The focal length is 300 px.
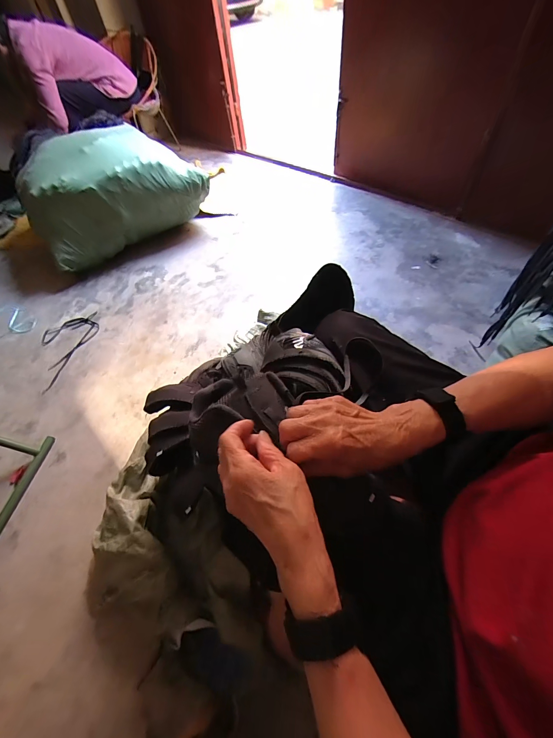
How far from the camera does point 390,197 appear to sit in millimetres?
1562

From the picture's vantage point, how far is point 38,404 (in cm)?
97.9

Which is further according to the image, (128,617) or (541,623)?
(128,617)

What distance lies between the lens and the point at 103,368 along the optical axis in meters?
1.03

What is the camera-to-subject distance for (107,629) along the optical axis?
61.0 cm

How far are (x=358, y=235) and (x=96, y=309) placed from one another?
1.19 meters

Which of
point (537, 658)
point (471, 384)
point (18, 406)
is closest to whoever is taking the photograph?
point (537, 658)

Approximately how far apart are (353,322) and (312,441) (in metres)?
0.26

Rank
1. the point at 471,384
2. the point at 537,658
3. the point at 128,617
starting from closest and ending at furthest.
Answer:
the point at 537,658 → the point at 471,384 → the point at 128,617

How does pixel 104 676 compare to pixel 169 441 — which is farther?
pixel 104 676

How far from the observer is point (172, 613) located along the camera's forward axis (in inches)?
22.37

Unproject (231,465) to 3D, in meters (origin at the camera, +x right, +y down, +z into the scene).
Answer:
(-0.039, 0.084, 0.263)

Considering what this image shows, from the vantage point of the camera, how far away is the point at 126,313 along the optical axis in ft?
4.03

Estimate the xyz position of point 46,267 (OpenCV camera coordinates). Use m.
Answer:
(-1.278, -0.563, 1.679)

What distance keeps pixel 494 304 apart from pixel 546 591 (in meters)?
1.13

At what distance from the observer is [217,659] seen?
0.59 meters

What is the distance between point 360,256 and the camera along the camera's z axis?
1317 millimetres

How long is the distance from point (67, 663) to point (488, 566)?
0.82m

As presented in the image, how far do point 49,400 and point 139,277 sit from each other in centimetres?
63.5

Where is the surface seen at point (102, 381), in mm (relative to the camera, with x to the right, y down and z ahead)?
(-580, 43, 1006)

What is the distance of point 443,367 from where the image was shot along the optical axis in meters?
0.42

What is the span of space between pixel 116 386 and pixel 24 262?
1.21 metres

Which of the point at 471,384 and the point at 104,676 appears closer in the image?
the point at 471,384
